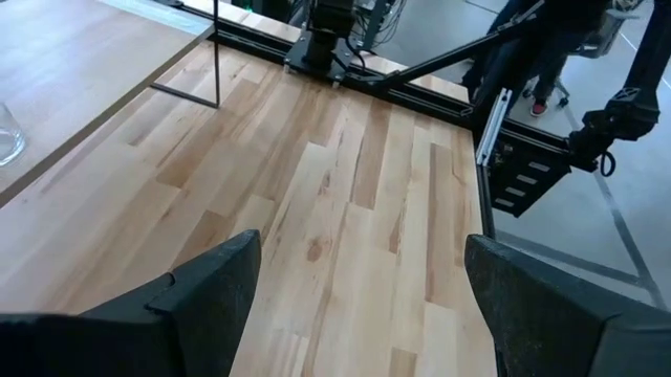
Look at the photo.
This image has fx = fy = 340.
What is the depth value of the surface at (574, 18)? 55.4 centimeters
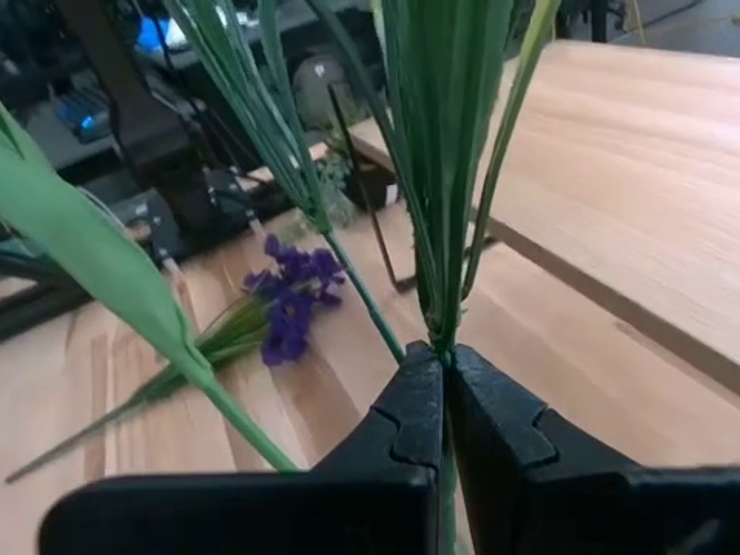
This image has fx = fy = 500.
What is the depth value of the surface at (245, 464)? 33.7 centimeters
